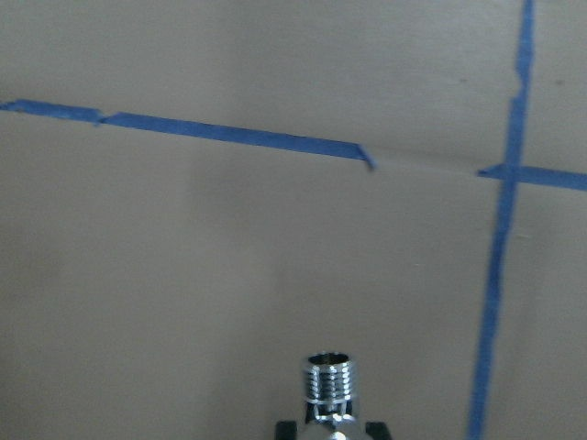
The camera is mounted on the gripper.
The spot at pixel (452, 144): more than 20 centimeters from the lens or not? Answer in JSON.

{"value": true}

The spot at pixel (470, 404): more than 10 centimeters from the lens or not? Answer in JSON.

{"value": true}

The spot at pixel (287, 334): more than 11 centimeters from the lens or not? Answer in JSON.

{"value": true}

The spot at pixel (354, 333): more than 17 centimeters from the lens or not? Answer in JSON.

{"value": true}

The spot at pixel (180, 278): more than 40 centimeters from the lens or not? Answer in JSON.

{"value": false}

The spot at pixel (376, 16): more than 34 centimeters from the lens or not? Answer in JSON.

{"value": false}

